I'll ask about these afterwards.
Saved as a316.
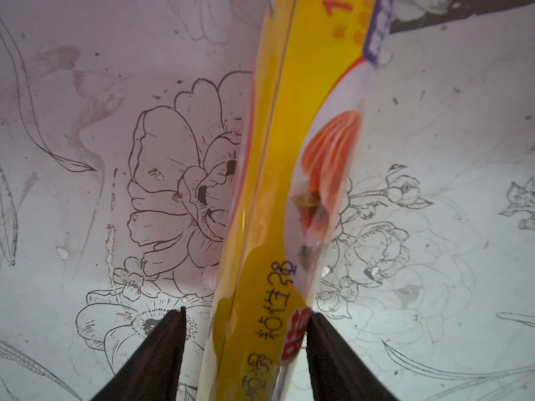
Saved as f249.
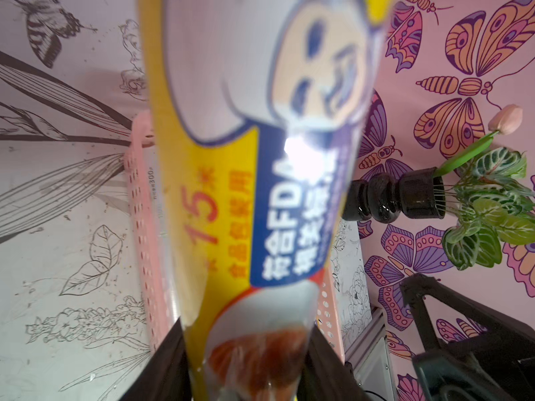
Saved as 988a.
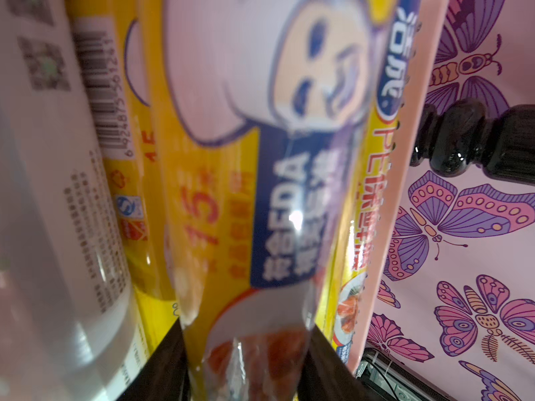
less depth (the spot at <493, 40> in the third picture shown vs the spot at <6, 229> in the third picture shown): The spot at <6, 229> in the third picture shown.
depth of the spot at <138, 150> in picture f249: 0.172 m.
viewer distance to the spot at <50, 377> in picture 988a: 0.063 m.
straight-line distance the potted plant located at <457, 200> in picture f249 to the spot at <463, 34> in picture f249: 0.316 m.
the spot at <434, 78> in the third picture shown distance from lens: 0.423 m.
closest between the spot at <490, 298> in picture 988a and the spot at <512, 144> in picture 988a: The spot at <512, 144> in picture 988a.
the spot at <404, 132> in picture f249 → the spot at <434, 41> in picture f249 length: 0.177 m.
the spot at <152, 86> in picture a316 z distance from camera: 0.094 m.
